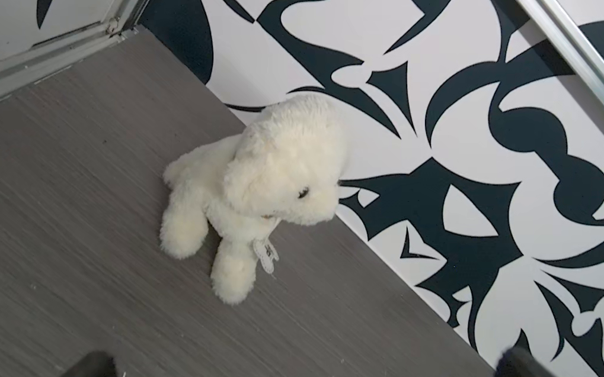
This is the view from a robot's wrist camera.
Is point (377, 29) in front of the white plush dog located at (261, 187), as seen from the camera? no
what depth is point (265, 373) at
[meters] 0.439 m
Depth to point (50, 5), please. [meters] 0.445 m
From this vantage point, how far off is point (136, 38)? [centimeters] 56.6 cm
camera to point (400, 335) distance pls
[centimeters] 64.0 cm
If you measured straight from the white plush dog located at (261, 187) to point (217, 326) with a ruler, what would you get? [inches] 7.0 in
